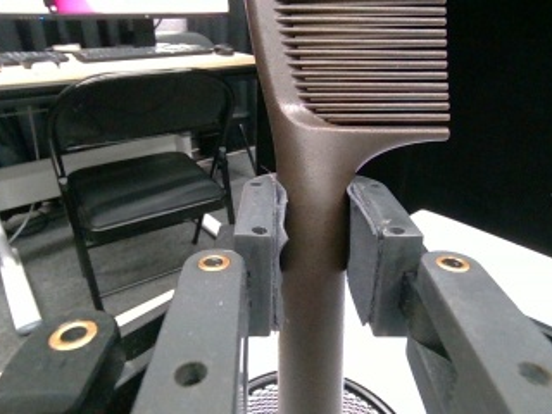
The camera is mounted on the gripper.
From where the picture was taken, the black folding chair seen at [128, 163] is about 120.3 centimeters away.
Seen from the camera, of the brown comb seen at [326, 173] and the keyboard seen at [145, 52] the further one is the keyboard.
The distance of the black folding chair seen at [128, 163] from the brown comb seen at [326, 173] is about 121.4 centimeters.
Depth comparison of the spot at [271, 266] and the spot at [344, 247]: the farther is the spot at [344, 247].
In camera coordinates, the spot at [197, 228] has a depth of 152.5 centimeters.
